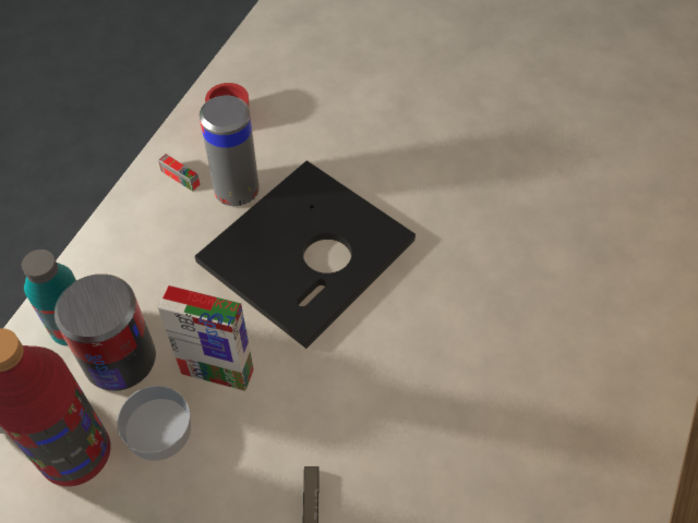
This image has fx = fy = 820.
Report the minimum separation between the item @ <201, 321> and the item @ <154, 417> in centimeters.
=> 2.7 centimeters
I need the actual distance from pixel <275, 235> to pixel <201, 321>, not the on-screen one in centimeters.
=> 21.6 centimeters
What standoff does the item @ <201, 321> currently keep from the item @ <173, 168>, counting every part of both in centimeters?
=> 21.4 centimeters
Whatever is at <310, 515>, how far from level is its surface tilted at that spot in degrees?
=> 0°
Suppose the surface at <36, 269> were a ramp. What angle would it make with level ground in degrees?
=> 2°
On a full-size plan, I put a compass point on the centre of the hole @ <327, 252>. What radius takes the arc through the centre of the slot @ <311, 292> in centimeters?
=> 5.4 centimeters
